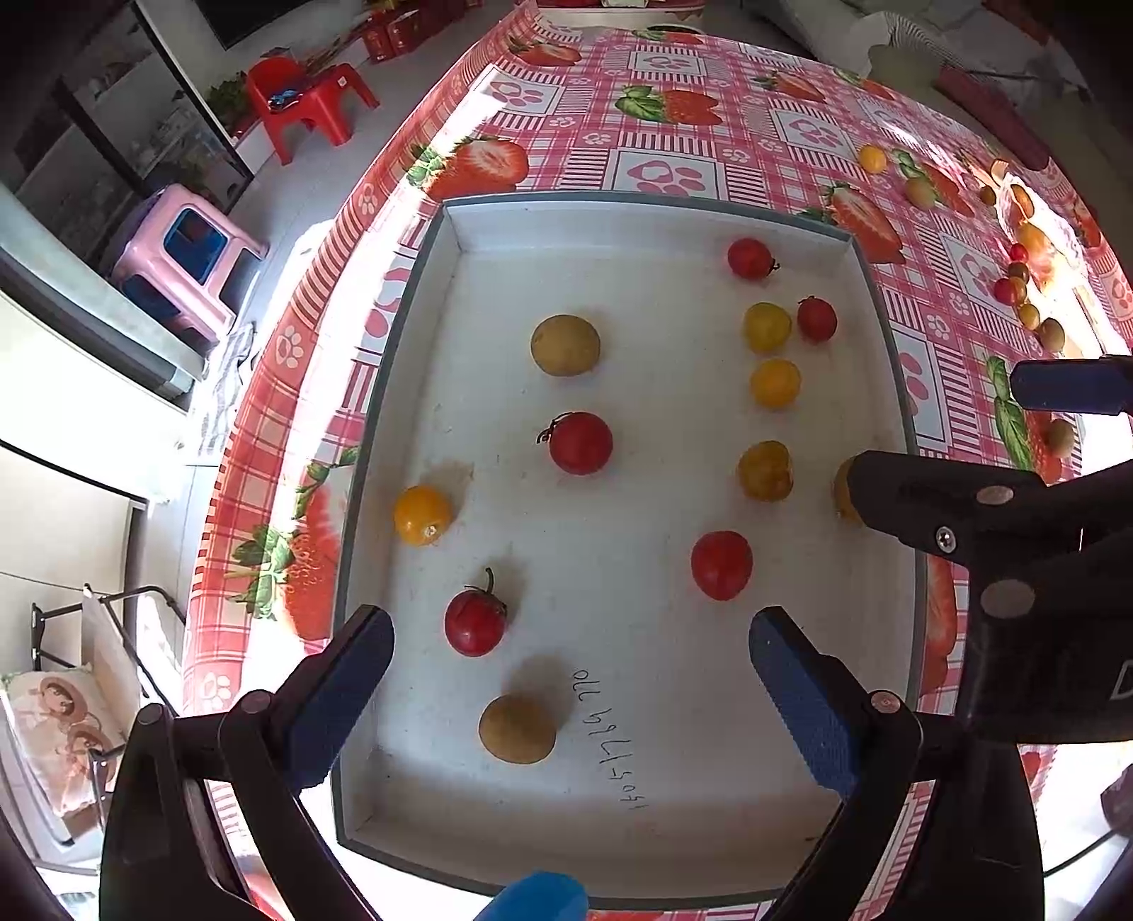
Query: Is the red tomato at <580, 443> skinnier than 40 millimeters?
Options: Yes | No
Result: Yes
Query: To get to the white tray at <453, 234>, does the red tomato at <580, 443> need to travel up or down in the frame?
Options: up | down
Result: up
